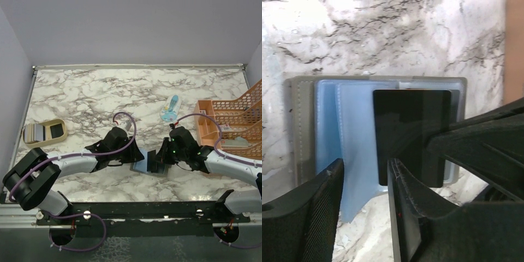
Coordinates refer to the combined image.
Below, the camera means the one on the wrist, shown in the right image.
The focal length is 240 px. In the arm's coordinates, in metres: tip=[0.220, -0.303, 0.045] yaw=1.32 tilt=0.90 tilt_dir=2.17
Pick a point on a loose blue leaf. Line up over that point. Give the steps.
Loose blue leaf: at (359, 164)
Going straight down, the gripper lands at: (350, 156)
Error right in the picture ≈ 0.008 m
Error up in the picture ≈ -0.008 m
Picture right, in the arm's axes = (cos(yaw), sin(yaw)) = (cos(1.32), sin(1.32)) = (0.248, 0.969)
Picture up, in the arm's axes = (-sin(yaw), cos(yaw)) = (-0.969, 0.248)
Move = error right × picture right + error up × picture up = 0.008 × (0.248, 0.969) + (-0.008) × (-0.969, 0.248) = (0.010, 0.006) m
Goal = tip + move = (0.220, -0.303) + (0.010, 0.006) = (0.230, -0.297) m
Length of the move = √(0.010² + 0.006²) = 0.012 m
Lined up before the move (within 0.02 m)? 0.012 < 0.02, so yes
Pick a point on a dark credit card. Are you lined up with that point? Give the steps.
Dark credit card: at (411, 125)
Going straight down, the gripper lands at: (350, 156)
Error right in the picture ≈ 0.043 m
Error up in the picture ≈ 0.018 m
Picture right, in the arm's axes = (cos(yaw), sin(yaw)) = (cos(1.32), sin(1.32)) = (0.248, 0.969)
Picture up, in the arm's axes = (-sin(yaw), cos(yaw)) = (-0.969, 0.248)
Move = error right × picture right + error up × picture up = 0.043 × (0.248, 0.969) + 0.018 × (-0.969, 0.248) = (-0.007, 0.046) m
Goal = tip + move = (0.220, -0.303) + (-0.007, 0.046) = (0.213, -0.257) m
Length of the move = √((-0.007)² + 0.046²) = 0.047 m
Lined up (within 0.02 m)? 0.047 ≥ 0.02, so no
